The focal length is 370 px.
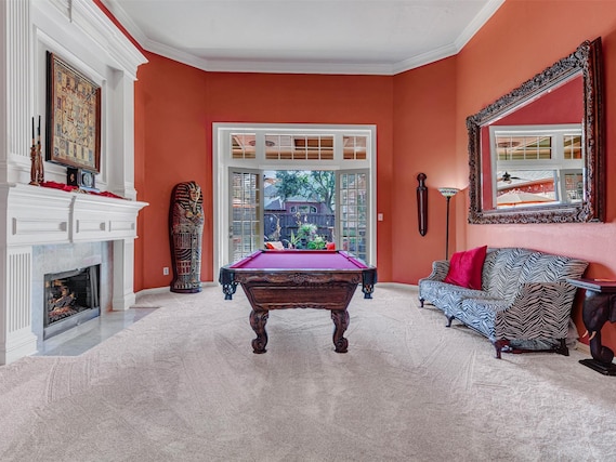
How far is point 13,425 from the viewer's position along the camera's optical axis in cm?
194

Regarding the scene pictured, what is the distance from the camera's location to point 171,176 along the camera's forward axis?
5786mm

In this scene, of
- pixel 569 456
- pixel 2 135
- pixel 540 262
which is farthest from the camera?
pixel 540 262

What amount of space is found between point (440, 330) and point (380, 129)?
12.4 ft

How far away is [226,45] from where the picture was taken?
5.68 metres

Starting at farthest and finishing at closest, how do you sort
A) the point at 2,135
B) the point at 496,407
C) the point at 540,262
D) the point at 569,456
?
the point at 540,262, the point at 2,135, the point at 496,407, the point at 569,456

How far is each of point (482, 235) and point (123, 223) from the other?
467cm

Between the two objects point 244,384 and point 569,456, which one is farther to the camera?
point 244,384

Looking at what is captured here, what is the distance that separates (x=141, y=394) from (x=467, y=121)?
5.00 meters

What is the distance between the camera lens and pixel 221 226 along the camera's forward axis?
6.39 meters

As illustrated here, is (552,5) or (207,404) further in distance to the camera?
(552,5)

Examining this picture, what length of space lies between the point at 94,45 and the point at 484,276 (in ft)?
16.7

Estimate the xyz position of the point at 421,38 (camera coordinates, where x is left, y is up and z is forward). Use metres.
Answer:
(-1.68, 2.85, 5.43)

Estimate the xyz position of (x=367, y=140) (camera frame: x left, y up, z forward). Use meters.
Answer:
(-1.06, 1.62, 6.54)

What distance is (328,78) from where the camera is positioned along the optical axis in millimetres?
6297

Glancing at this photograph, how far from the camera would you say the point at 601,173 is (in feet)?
9.69

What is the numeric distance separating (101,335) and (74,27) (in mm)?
3098

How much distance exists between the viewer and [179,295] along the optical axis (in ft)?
17.8

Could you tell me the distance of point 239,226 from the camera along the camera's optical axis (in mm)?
6514

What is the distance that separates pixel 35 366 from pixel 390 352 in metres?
2.78

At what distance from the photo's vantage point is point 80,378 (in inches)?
101

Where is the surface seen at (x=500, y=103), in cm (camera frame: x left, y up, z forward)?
(-226, 150, 431)

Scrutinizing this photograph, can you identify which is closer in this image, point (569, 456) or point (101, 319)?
point (569, 456)
